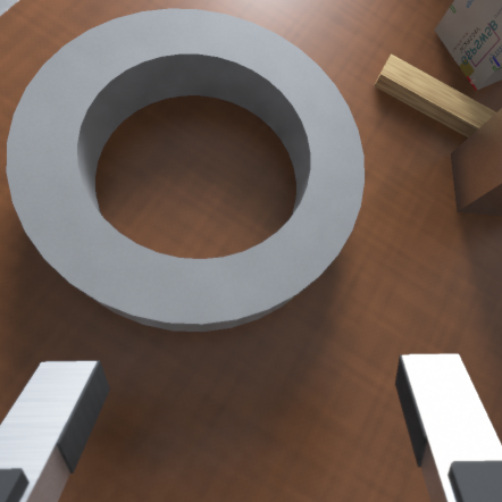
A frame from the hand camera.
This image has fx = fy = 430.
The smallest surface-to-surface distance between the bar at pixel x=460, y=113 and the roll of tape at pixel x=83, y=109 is 3.4 centimeters.
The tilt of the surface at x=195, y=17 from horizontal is 0°.
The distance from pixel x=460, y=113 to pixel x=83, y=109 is 15.2 centimeters.
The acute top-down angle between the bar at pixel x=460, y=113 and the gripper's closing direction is 27°.
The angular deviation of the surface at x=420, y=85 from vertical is 90°.
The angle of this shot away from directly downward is 17°.
